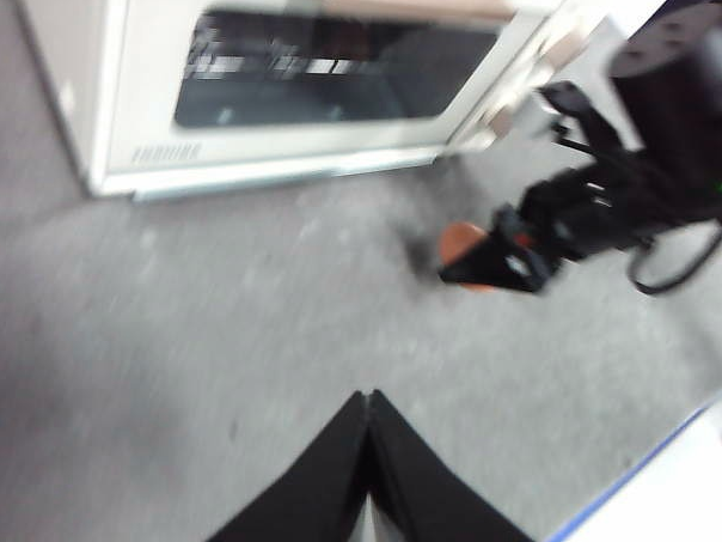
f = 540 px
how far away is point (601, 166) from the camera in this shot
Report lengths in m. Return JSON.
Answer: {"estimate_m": 0.354}
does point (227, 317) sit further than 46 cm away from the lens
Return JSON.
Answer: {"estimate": false}
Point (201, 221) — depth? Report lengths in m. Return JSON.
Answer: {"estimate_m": 0.383}
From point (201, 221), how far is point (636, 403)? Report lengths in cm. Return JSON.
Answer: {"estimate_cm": 40.3}
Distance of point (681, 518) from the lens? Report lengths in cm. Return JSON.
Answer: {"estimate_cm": 43.5}
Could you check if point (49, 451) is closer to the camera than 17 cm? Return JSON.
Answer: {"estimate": false}
